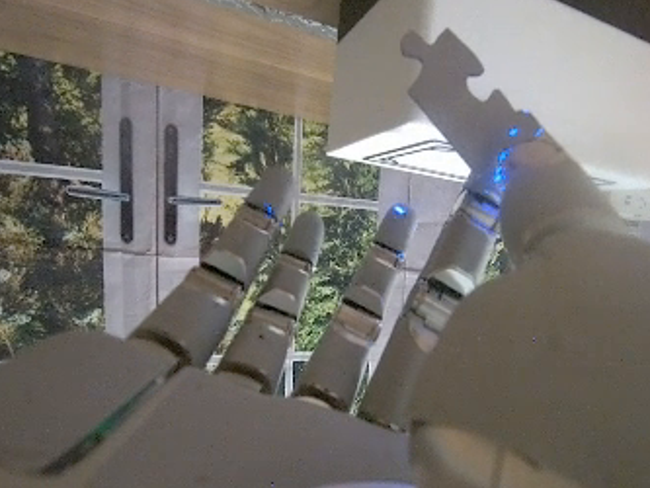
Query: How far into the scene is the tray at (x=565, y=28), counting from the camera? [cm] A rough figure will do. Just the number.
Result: 19
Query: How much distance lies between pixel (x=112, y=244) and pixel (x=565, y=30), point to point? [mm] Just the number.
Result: 482
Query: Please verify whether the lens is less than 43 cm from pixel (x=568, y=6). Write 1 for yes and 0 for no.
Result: 1
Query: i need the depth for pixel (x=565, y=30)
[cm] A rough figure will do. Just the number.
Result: 19
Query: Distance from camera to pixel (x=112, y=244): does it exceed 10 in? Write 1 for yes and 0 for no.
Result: 1
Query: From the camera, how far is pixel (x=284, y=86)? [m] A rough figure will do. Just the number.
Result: 0.45
